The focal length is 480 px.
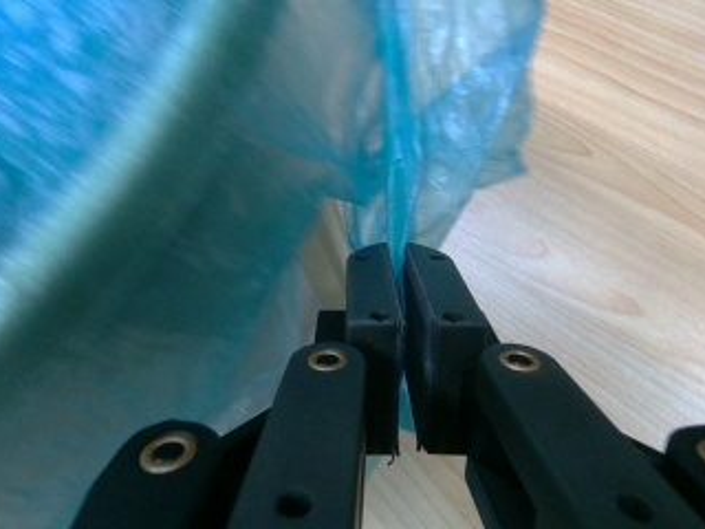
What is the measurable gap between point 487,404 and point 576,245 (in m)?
0.200

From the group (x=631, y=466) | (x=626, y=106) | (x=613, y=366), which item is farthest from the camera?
(x=626, y=106)

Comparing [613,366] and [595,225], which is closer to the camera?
[613,366]

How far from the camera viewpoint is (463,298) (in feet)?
0.275

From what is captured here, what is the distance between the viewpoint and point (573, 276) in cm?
23.5

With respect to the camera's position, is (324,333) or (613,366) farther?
(613,366)

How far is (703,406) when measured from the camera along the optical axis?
20.0 centimetres

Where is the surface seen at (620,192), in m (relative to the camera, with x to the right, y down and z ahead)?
(0.138, -0.037, 0.248)

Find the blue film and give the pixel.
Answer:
(452, 100)

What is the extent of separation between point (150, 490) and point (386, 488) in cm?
18.3

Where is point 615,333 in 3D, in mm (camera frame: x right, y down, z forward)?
(121, 32, 220)

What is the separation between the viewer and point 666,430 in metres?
0.199

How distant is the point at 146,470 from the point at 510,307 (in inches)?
8.18

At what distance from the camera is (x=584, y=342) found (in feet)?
0.725

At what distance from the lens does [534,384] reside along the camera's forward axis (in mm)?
66

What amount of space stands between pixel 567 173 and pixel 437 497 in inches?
7.01

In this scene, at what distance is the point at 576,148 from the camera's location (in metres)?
0.264

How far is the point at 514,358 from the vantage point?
0.073m
